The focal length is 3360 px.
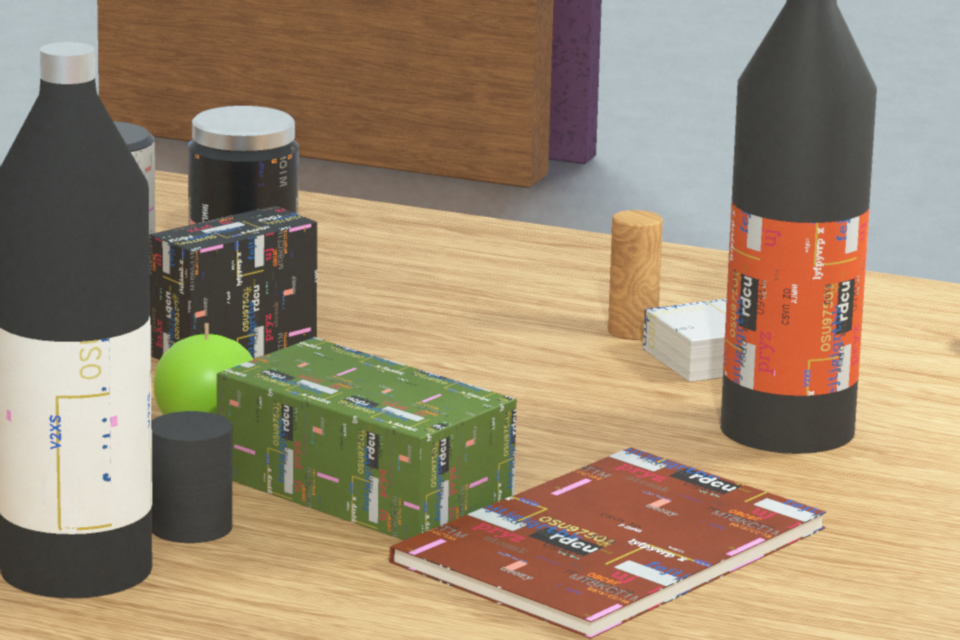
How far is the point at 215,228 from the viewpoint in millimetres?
2285

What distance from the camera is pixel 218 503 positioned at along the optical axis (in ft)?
6.539

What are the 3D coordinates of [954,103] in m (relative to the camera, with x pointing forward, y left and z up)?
(5.360, -0.757, 0.345)

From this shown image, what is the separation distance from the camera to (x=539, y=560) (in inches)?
76.91

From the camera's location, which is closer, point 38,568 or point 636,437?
point 38,568

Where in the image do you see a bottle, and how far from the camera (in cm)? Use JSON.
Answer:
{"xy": [74, 345], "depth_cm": 186.4}

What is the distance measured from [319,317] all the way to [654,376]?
256mm

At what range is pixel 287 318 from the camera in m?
2.311

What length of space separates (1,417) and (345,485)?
0.756 ft

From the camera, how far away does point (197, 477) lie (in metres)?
1.981

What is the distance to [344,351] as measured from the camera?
211.4cm

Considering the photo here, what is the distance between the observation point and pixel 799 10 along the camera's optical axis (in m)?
2.090

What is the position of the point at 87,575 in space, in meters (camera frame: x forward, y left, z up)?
(1.911, 0.223, -0.145)

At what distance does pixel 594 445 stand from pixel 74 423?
16.22 inches

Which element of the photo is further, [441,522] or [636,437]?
[636,437]

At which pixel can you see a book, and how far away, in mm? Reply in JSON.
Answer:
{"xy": [608, 541], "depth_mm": 1983}

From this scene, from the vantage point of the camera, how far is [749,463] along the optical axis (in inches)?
84.13

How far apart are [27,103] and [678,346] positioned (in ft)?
10.127

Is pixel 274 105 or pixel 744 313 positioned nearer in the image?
pixel 744 313
